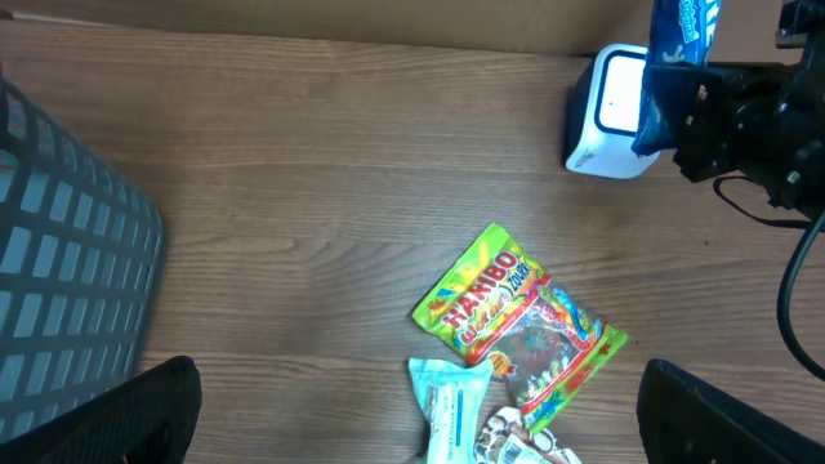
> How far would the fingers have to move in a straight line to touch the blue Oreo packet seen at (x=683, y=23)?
36.3 centimetres
